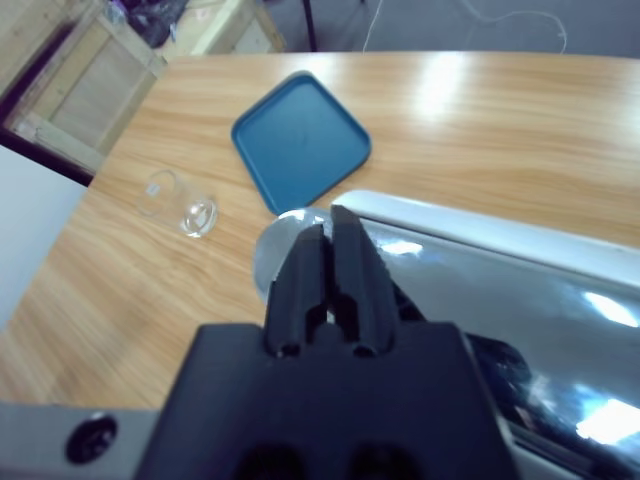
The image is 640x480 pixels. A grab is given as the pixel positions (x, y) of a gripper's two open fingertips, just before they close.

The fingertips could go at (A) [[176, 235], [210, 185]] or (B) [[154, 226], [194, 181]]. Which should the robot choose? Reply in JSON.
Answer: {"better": "B", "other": "slips"}

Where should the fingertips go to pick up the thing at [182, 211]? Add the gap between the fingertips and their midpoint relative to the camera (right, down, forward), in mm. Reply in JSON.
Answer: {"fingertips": [[155, 227], [189, 177]], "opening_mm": 90, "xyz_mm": [-231, -77, 441]}

